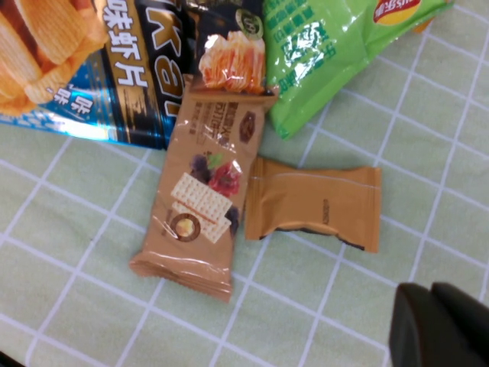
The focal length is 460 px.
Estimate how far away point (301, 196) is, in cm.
27.9
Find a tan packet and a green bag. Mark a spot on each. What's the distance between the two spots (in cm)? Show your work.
Tan packet: at (322, 202), depth ≈ 27.9 cm
Green bag: at (322, 41), depth ≈ 28.2 cm
Offset across the image ≈ 9.7 cm
Depth offset = 28.2 − 27.9 = 0.3 cm
Distance = √(offset across the image² + depth offset²) = √(9.7² + 0.3²) = 9.7 cm
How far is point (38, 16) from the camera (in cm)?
26.7
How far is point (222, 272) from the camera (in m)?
0.268
